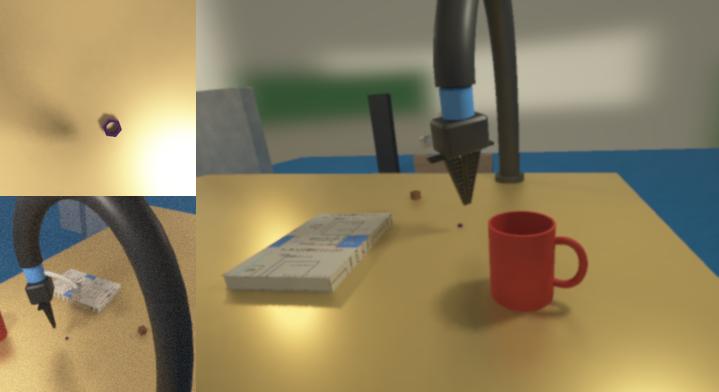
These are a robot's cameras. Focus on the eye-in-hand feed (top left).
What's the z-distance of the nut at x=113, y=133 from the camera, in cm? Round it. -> I'd say 16 cm.
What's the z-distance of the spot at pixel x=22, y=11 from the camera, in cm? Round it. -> I'd say 15 cm.
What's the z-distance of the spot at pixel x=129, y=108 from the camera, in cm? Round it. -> I'd say 16 cm.
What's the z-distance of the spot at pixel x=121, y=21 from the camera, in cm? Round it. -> I'd say 15 cm.
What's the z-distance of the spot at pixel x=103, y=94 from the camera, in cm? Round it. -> I'd say 16 cm.
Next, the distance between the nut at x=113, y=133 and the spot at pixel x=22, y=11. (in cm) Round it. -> Roughly 8 cm in a straight line.
